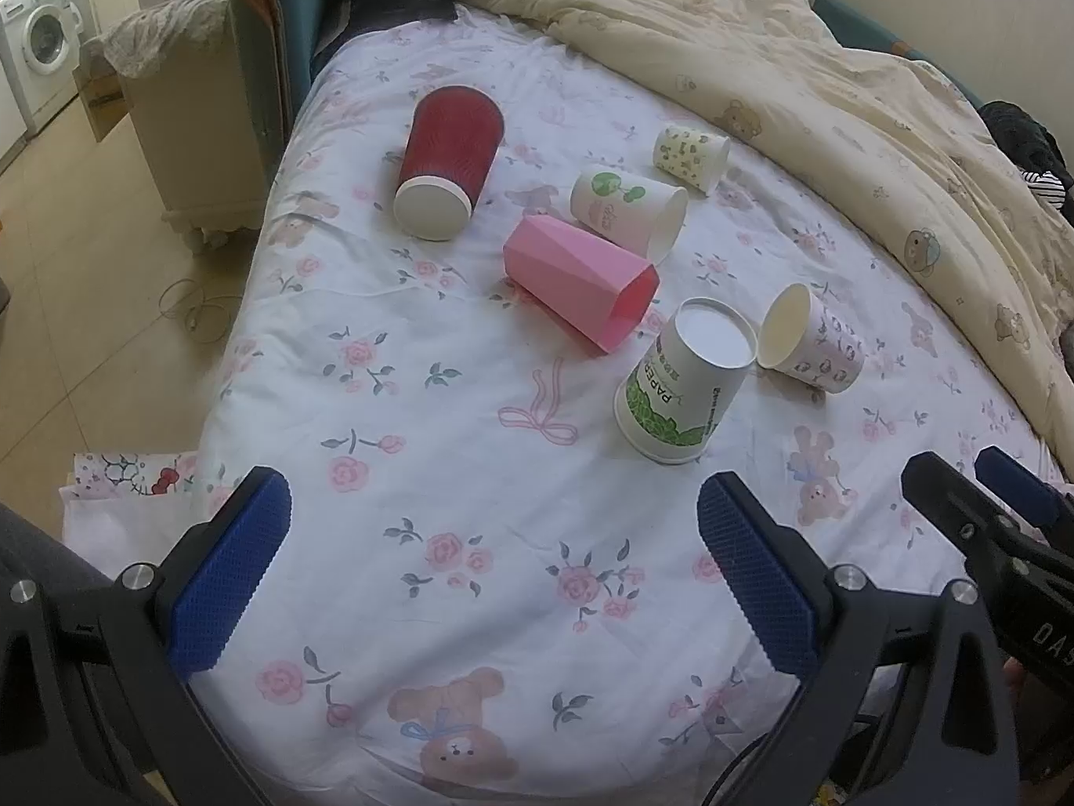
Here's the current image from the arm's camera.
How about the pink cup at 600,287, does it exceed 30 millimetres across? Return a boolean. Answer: True
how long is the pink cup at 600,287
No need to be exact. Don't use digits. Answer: One hundred seven millimetres
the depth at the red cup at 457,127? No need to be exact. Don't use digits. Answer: Three hundred sixty-nine millimetres
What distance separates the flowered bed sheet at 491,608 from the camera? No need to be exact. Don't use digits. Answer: Two hundred three millimetres
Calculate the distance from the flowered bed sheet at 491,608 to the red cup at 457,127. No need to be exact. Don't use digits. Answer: Three hundred forty-four millimetres
